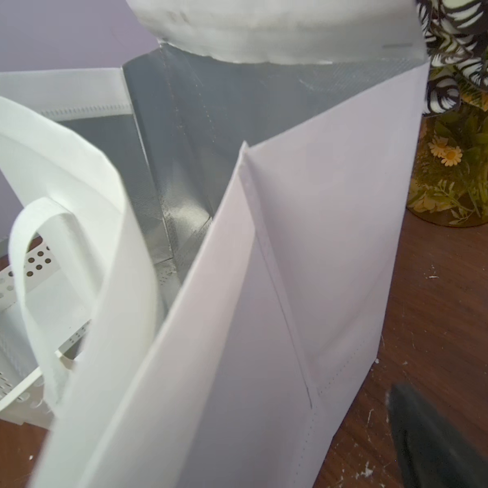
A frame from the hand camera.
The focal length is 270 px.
### Left or right of the gripper: the amber vase?
right

### If the hand keeps moving straight where it points, how far until the fingertips are level with the amber vase?
27.9 cm

### Up or down, and how much, to bring the fingers in line with the amber vase in the wrist camera picture?
up by 4.3 cm

